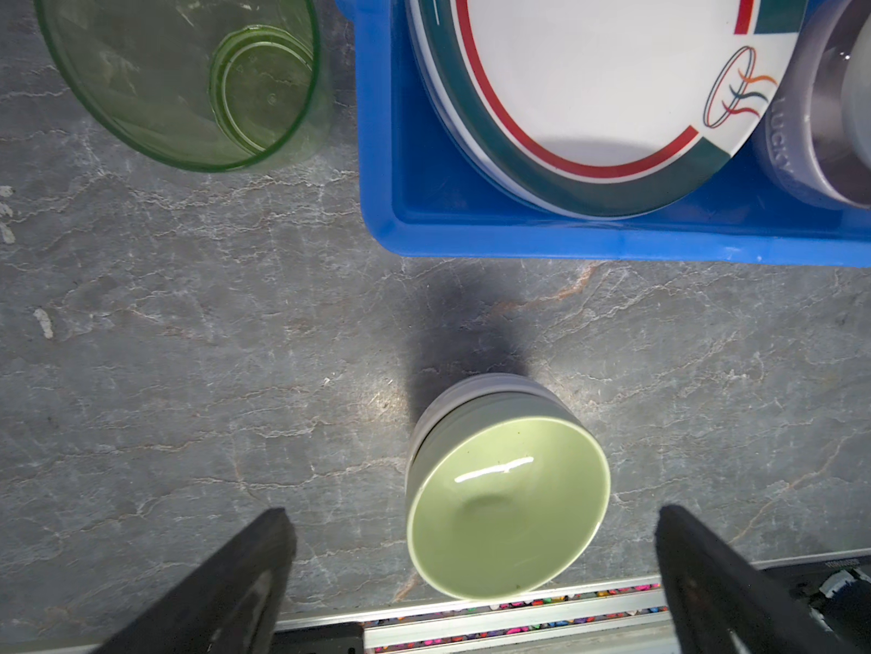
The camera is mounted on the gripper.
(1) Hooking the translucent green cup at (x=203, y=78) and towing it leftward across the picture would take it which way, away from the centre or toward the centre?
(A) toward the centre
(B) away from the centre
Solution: B
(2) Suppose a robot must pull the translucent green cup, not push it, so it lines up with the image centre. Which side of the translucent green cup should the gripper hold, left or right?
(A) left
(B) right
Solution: B
